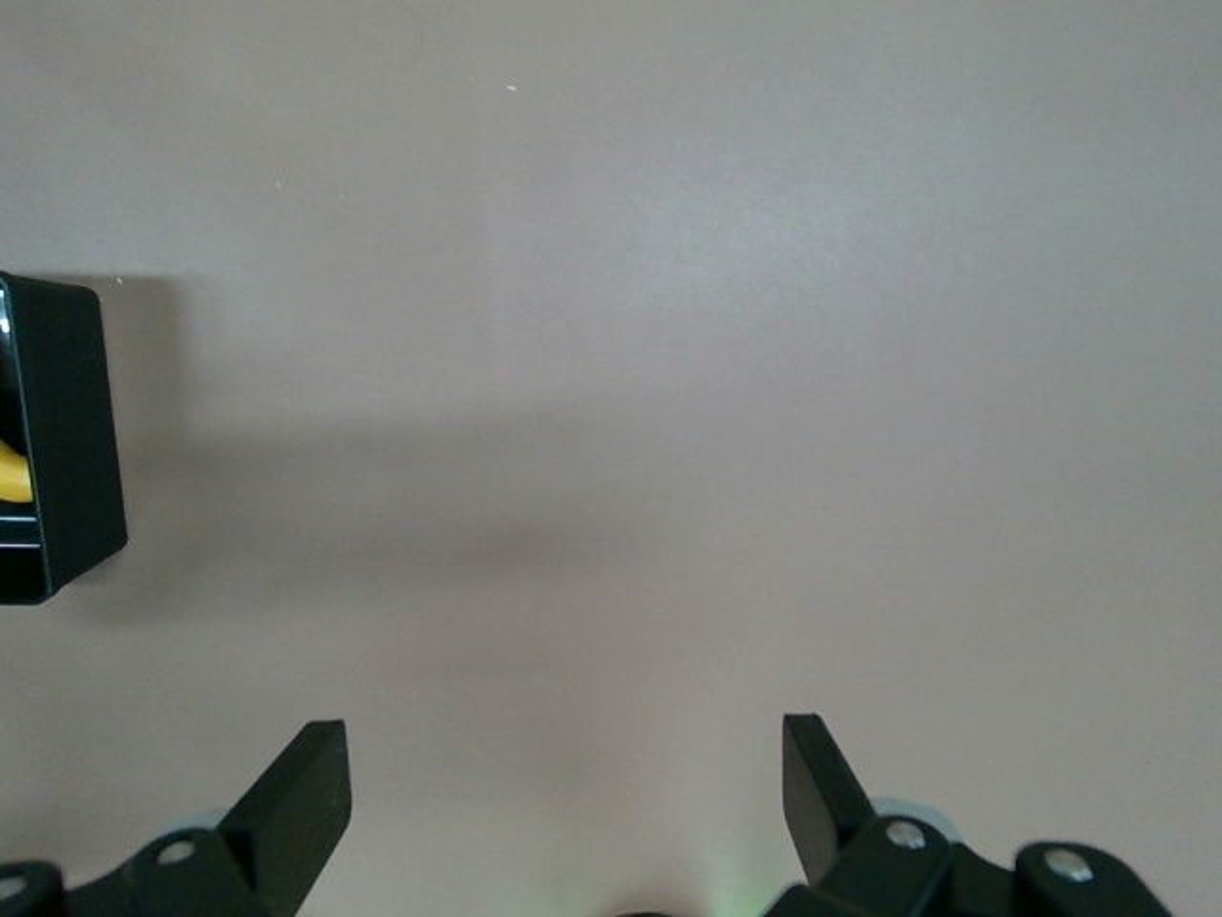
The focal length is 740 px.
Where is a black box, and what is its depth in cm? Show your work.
Location: (58, 421)
Edge pixels: (63, 285), (63, 583)
Size in pixels = 583 - 285 = 298 px
True size: about 22.5 cm
Distance = focal length * true size / size in pixels = 740 * 22.5 / 298 = 55.9 cm
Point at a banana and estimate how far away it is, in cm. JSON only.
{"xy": [14, 469], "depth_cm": 56.2}
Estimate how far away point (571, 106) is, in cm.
56.6
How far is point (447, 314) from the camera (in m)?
0.599
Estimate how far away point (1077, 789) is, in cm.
66.4
